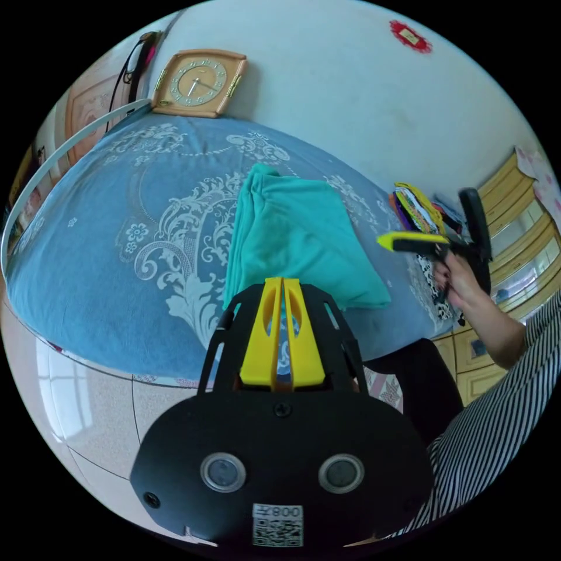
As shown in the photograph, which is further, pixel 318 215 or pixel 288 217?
pixel 318 215

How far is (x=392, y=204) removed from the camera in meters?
1.255

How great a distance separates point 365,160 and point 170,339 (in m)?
1.843

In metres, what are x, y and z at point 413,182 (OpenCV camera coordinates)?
(1.501, -1.170, 1.290)

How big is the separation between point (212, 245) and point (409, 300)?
0.878 metres

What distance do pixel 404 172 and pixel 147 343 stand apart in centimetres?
224.6

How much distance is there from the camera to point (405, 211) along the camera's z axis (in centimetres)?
111.3

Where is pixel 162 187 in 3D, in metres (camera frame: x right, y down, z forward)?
(-0.369, -0.299, 0.370)

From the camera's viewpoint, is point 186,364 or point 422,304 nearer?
point 186,364

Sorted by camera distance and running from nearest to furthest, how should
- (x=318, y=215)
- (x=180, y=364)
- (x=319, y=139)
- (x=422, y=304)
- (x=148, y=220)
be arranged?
(x=180, y=364)
(x=148, y=220)
(x=318, y=215)
(x=422, y=304)
(x=319, y=139)

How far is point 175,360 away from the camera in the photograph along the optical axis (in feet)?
0.794

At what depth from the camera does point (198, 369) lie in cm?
26.0

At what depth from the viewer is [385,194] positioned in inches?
54.32

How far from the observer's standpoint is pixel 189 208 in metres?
0.382

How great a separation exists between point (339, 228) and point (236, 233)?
0.393 meters

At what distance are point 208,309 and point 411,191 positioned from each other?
1.702 metres

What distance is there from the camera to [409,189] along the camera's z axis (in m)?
1.038

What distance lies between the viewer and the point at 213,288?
32.8 cm

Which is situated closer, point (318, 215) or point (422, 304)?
point (318, 215)

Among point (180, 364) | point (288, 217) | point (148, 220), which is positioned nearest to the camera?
point (180, 364)

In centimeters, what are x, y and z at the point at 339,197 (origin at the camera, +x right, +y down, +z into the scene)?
(25.3, -38.4, 64.1)

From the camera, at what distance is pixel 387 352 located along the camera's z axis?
0.491 metres

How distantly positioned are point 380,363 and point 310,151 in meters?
1.479
